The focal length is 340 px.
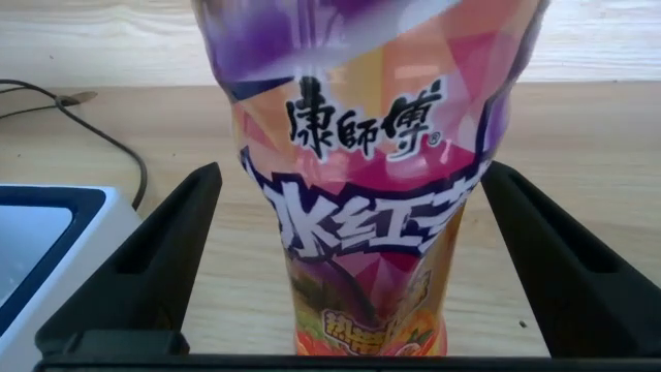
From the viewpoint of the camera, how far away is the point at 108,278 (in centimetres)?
7.1

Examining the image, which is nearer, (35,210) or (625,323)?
(625,323)

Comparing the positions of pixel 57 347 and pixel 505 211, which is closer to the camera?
pixel 57 347

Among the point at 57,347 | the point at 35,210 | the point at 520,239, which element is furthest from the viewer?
the point at 35,210

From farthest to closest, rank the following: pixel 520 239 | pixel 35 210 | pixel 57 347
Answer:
pixel 35 210 → pixel 520 239 → pixel 57 347

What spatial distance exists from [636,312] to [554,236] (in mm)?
22

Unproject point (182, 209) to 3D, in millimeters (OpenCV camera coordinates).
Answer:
(-41, 7, 94)

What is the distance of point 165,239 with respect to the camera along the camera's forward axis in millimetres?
84

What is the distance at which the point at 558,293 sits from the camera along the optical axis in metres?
0.08

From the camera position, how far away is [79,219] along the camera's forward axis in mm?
154

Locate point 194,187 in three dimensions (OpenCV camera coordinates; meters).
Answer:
(-0.041, 0.001, 0.103)

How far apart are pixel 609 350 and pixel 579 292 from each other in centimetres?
1.2

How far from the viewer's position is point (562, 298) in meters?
0.08

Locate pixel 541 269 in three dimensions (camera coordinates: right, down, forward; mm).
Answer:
(54, 21, 86)

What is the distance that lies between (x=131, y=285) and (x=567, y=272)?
0.10m

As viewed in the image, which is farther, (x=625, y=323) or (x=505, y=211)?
(x=505, y=211)

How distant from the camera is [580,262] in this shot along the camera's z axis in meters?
0.08

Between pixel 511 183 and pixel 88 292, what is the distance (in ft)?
0.37

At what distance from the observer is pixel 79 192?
0.542 feet

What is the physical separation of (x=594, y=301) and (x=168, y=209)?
103 mm

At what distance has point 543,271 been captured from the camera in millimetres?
86

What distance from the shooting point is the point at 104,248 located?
0.15m
